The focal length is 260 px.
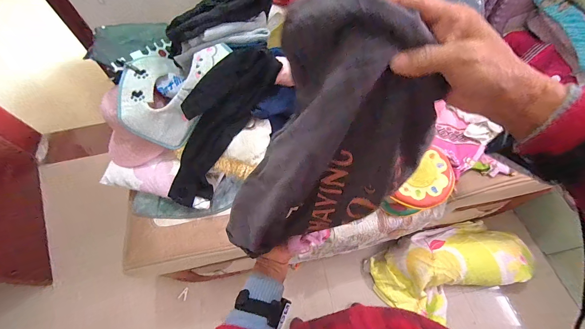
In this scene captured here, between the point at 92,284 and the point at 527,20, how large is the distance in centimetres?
263.3

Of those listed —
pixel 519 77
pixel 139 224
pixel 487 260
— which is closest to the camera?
pixel 519 77

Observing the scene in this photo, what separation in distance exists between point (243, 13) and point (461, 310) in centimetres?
148.9

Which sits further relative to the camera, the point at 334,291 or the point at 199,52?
the point at 334,291

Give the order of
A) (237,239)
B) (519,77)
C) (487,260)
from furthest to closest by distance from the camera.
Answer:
1. (487,260)
2. (237,239)
3. (519,77)

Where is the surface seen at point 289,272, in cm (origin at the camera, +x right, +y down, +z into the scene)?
(-1.4, 52.4, 125.9)

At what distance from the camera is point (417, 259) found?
3.643 feet

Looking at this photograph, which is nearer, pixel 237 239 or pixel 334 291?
pixel 237 239

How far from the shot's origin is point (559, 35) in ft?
3.685

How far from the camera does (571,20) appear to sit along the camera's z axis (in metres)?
1.066

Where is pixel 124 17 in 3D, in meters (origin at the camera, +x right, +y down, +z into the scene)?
(-0.670, -0.587, 1.036)

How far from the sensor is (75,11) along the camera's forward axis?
98.7cm

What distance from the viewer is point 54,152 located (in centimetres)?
183.3

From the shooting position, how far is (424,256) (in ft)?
3.631

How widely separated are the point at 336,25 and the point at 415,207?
2.210 feet

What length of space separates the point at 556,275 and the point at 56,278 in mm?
2485

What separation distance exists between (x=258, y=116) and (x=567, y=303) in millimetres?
1568

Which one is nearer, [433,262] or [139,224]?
[139,224]

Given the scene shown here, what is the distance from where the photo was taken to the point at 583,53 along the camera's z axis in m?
1.068

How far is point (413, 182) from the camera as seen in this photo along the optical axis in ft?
2.545

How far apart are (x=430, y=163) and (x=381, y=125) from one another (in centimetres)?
60.2

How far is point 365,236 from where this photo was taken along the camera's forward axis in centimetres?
97.3

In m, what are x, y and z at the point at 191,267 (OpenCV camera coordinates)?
(-0.403, 0.409, 1.033)
